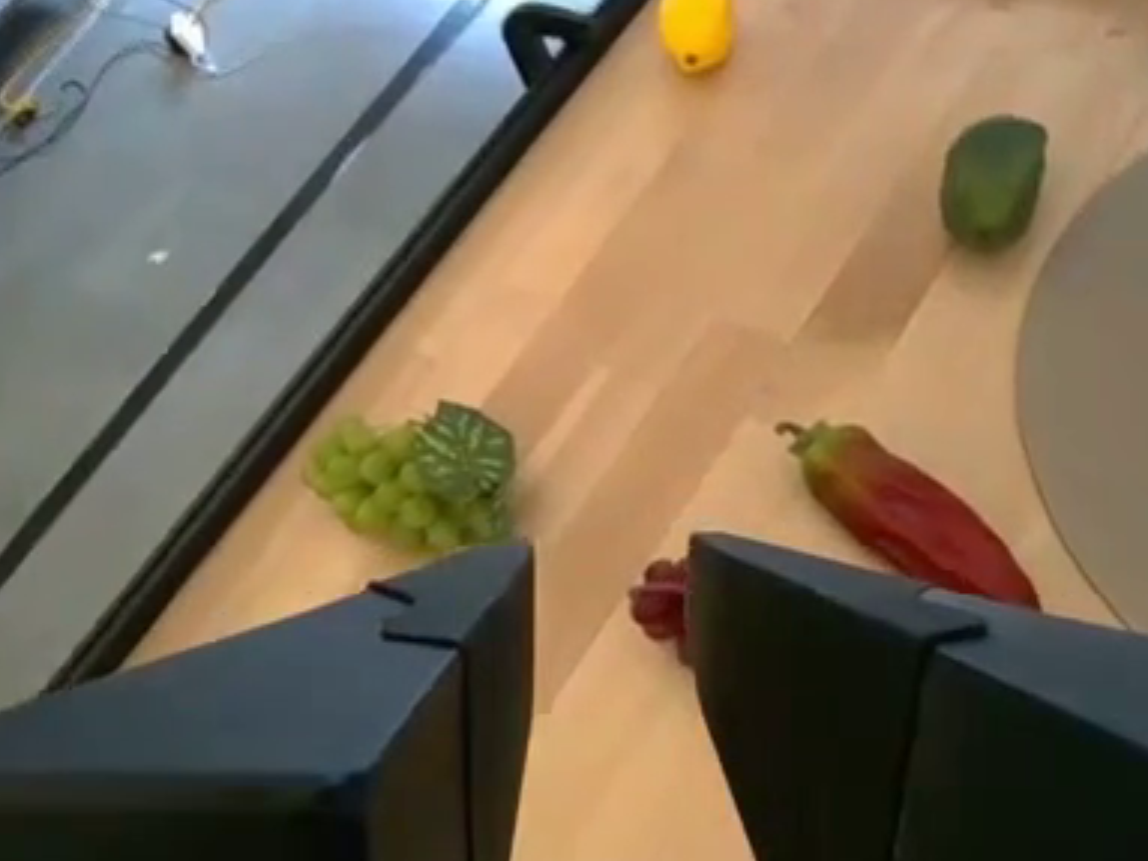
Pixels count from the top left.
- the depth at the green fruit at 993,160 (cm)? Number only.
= 47.7
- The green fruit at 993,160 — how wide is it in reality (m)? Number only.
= 0.046
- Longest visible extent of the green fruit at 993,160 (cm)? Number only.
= 6.8
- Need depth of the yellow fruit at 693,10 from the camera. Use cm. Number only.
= 61.5
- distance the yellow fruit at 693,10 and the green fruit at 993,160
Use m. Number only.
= 0.227
